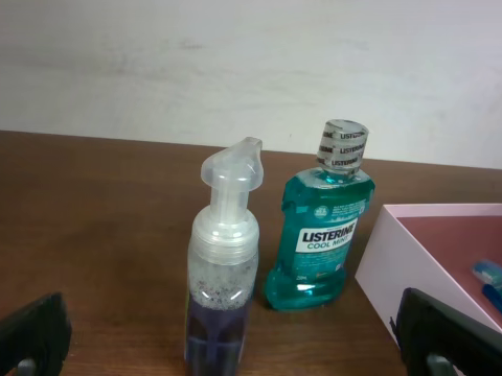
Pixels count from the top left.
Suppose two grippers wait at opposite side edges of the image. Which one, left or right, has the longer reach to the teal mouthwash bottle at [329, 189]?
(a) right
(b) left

b

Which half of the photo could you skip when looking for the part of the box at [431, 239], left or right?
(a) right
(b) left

b

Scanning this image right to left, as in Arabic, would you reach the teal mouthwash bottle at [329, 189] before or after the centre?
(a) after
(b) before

b

